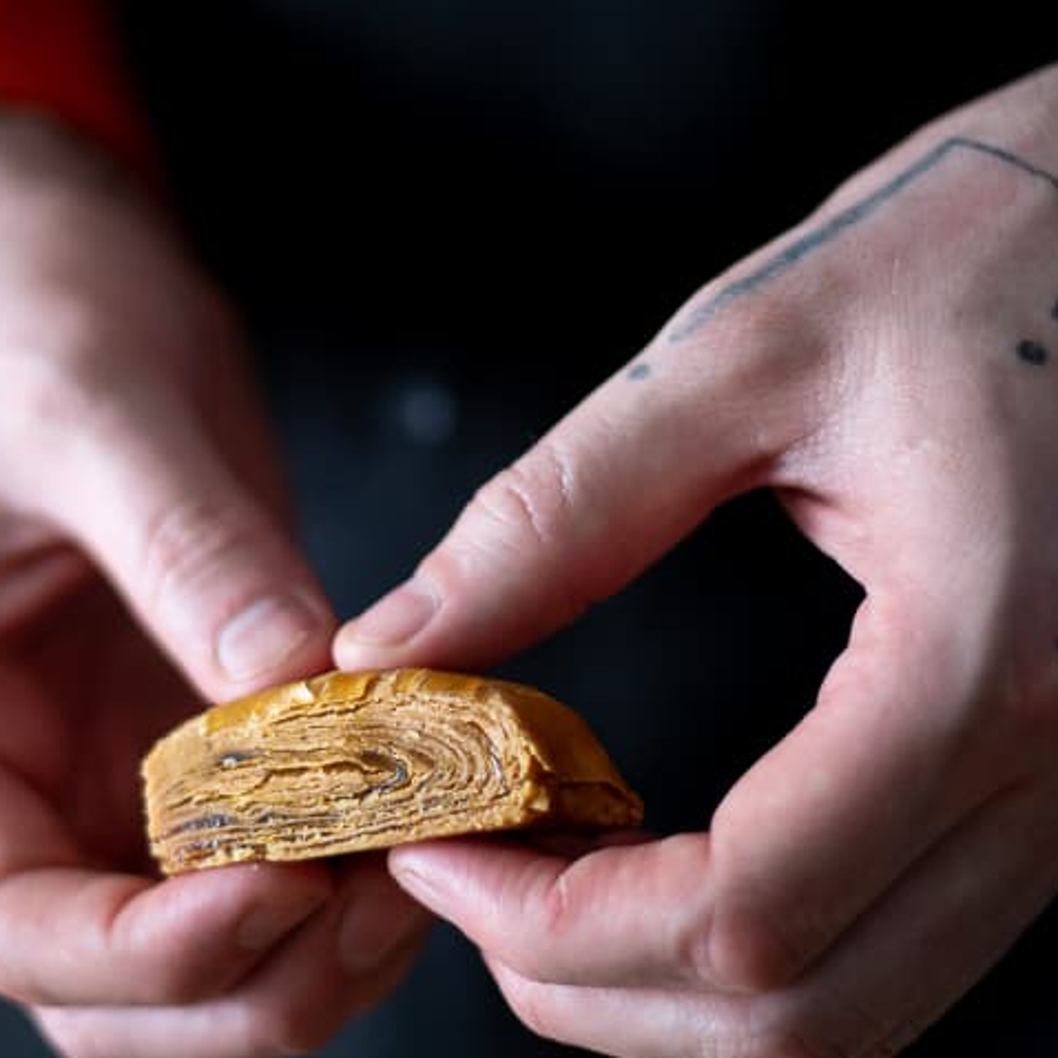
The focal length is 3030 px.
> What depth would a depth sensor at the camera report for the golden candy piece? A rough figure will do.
about 15 inches
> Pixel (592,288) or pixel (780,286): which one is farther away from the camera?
pixel (592,288)
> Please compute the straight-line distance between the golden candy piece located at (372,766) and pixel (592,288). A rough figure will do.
about 6 inches
